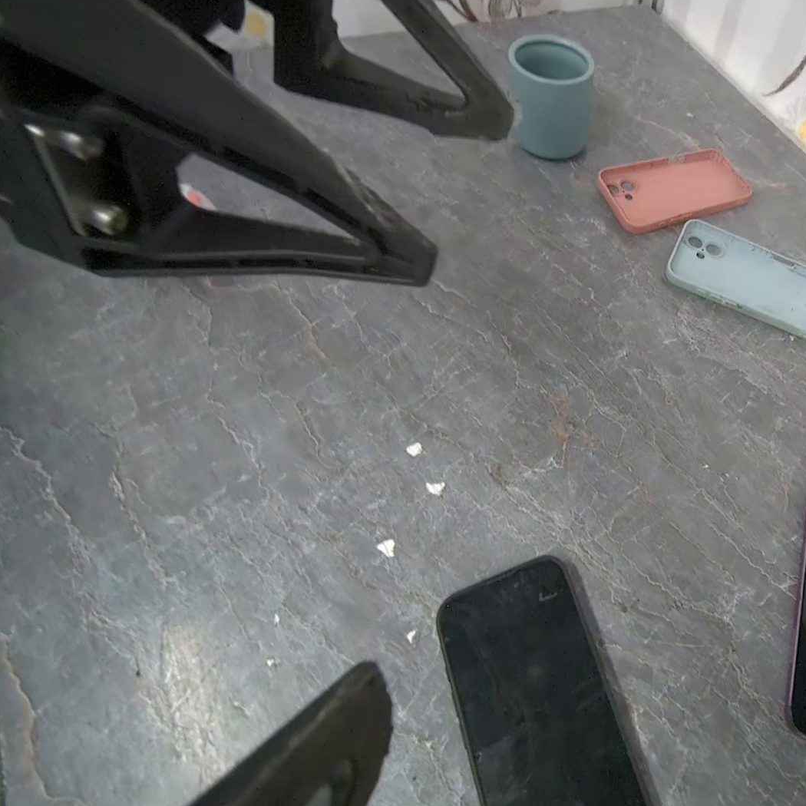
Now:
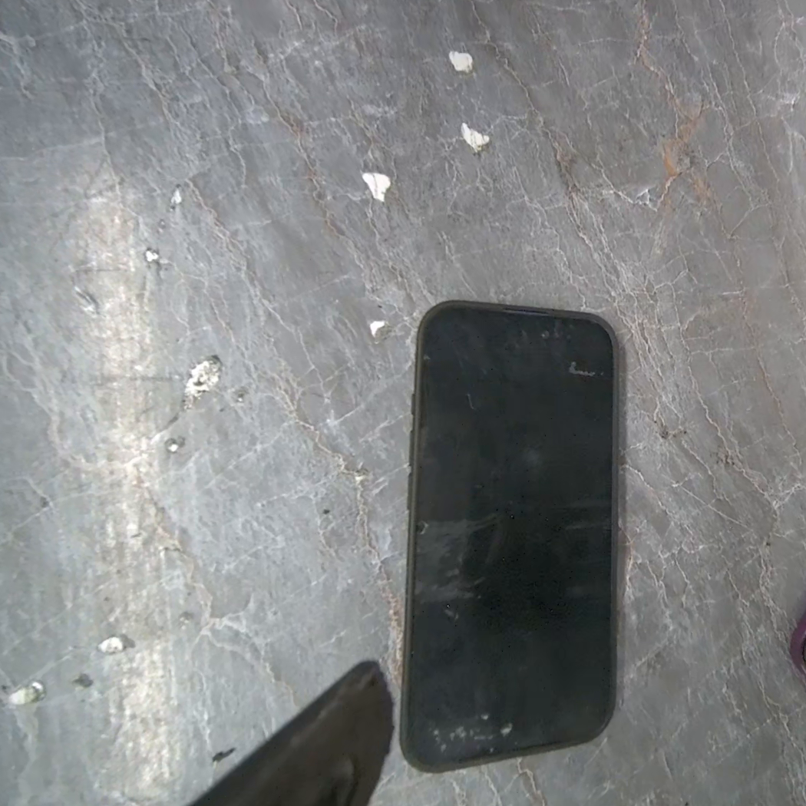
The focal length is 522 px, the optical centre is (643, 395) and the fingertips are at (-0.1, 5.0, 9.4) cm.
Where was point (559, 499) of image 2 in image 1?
[563, 691]
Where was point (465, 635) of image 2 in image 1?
out of view
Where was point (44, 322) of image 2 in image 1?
[220, 735]
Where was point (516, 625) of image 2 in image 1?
[565, 800]
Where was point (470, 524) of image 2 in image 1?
[509, 738]
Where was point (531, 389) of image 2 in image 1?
[519, 625]
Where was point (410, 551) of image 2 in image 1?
[476, 780]
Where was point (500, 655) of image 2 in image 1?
out of view
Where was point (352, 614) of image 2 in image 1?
out of view
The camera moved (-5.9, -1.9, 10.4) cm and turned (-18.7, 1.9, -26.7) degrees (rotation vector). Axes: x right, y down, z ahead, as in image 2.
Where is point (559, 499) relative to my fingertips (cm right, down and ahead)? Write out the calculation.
In image 1: (563, 691)
Lens distortion: small, but non-square pixels can throw off triangulation
Depth: about 19.6 cm
Right of the camera: about -3.2 cm
Down from the camera: about 3.7 cm
From the fingertips = (right, down, depth) - fingertips = (-3.2, 3.7, 19.6) - (-0.1, 5.0, 9.4) = (-3.1, -1.3, 10.2) cm
Would the fingertips close on that exact spot? no
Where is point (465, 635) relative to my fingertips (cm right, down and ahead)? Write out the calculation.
In image 1: out of view, so can't triangulate
Depth: about 18.0 cm
Right of the camera: about -6.2 cm
Down from the camera: about 7.8 cm
From the fingertips = (right, down, depth) - fingertips = (-6.2, 7.8, 18.0) - (-0.1, 5.0, 9.4) = (-6.1, 2.8, 8.6) cm
Would the fingertips close on that exact spot? no
